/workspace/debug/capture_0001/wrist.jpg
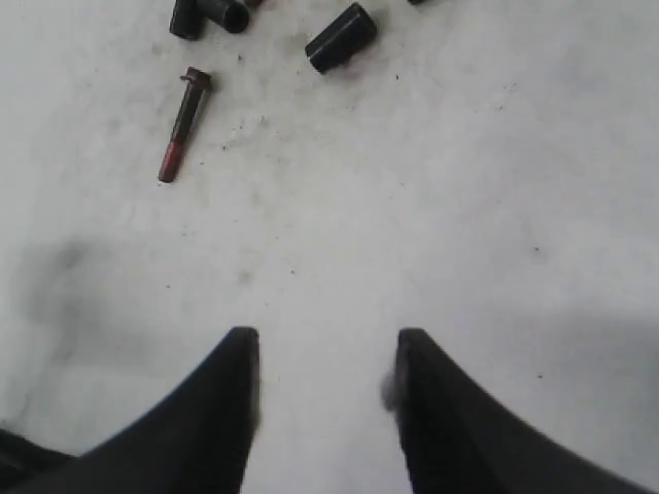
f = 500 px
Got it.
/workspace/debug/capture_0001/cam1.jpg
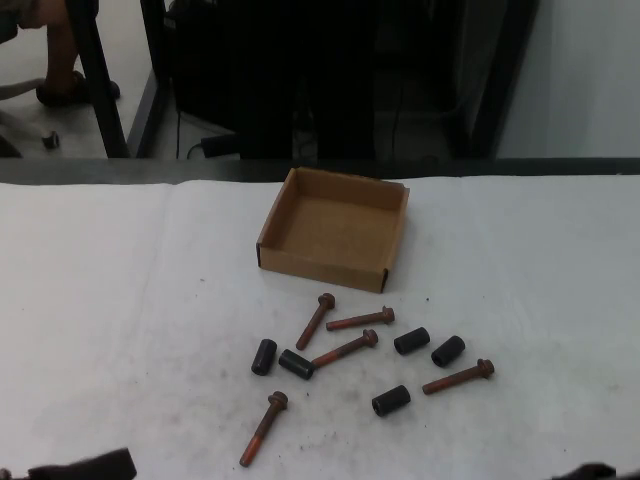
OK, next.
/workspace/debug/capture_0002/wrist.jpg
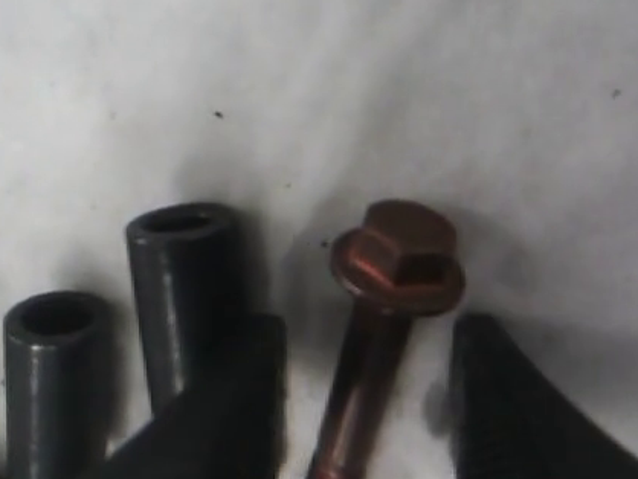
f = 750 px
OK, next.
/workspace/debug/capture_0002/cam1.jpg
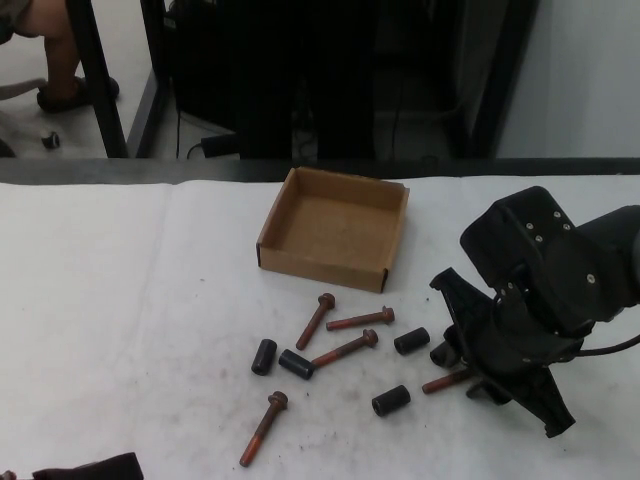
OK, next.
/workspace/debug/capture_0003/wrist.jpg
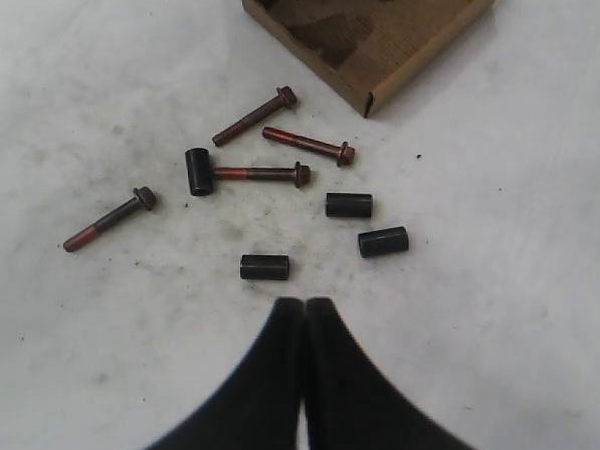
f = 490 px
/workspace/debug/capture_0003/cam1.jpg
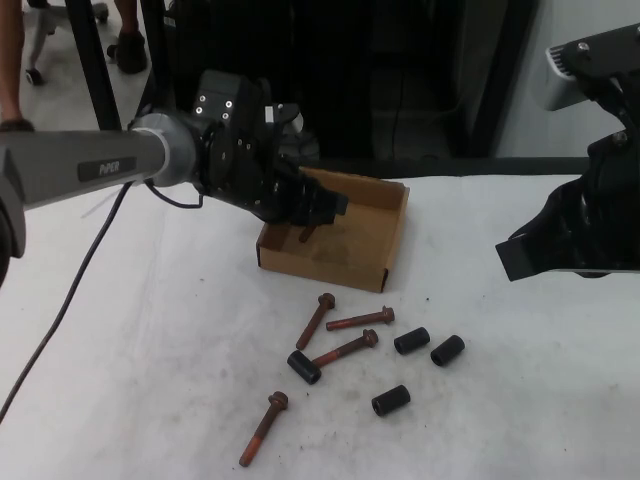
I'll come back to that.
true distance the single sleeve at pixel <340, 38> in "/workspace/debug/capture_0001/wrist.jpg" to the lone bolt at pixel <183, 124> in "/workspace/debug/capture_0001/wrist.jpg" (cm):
12.3
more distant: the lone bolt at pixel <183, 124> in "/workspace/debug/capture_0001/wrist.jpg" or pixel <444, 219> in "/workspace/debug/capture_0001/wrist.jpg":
lone bolt at pixel <183, 124> in "/workspace/debug/capture_0001/wrist.jpg"
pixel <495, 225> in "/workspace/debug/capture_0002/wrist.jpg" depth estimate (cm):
11.6
